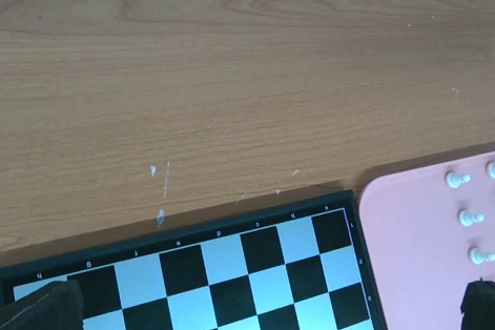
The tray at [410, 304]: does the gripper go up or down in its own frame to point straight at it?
down

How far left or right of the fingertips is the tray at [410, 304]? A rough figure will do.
13 cm to the right

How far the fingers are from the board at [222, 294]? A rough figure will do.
23 cm

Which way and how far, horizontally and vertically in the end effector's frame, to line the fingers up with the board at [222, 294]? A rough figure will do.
4 cm to the left, 15 cm down

